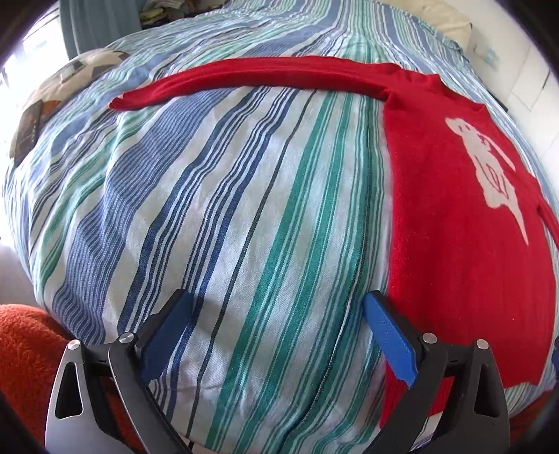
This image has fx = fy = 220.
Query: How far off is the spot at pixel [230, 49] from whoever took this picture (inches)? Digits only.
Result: 9.7
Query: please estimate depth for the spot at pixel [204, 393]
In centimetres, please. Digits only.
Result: 8.6
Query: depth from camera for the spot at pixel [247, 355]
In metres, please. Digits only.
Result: 0.091
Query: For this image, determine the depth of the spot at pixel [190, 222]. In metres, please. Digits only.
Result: 0.115
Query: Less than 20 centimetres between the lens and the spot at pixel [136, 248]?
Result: Yep.
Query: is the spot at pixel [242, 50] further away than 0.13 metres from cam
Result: Yep.
